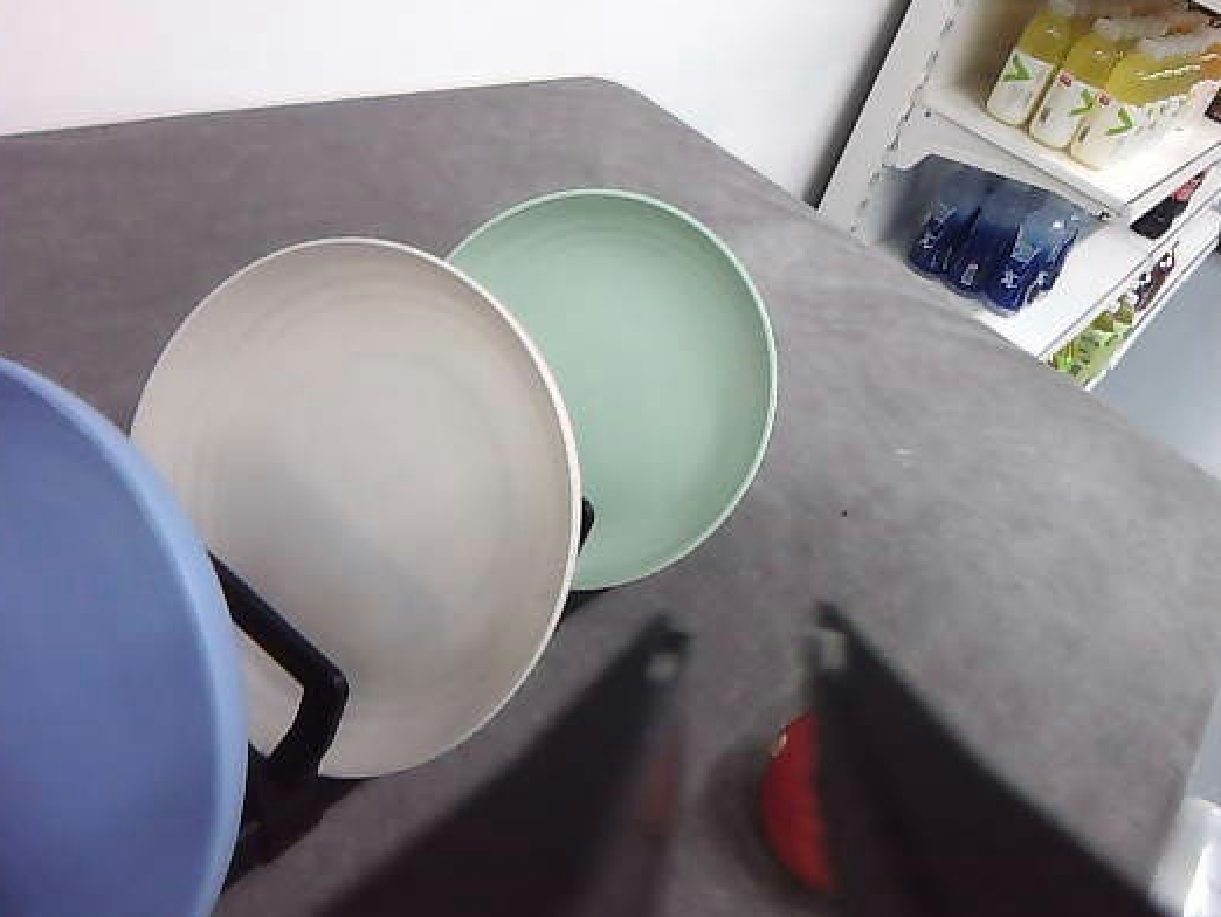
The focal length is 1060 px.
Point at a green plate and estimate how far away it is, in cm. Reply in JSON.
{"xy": [639, 307], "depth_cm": 55.6}
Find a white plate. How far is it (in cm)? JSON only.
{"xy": [354, 422], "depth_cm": 43.8}
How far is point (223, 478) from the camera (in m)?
0.448
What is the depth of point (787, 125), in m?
1.603
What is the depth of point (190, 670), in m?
0.275
